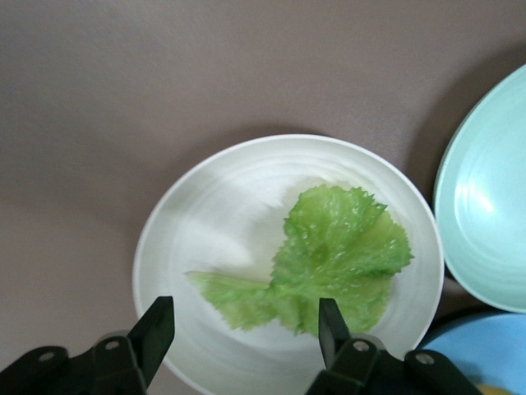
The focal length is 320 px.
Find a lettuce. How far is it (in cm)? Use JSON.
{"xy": [343, 250], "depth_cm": 24.0}
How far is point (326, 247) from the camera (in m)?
0.24
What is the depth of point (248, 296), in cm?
24.9
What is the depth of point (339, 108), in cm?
22.8
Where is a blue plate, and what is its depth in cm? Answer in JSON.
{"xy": [481, 180], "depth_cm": 23.7}
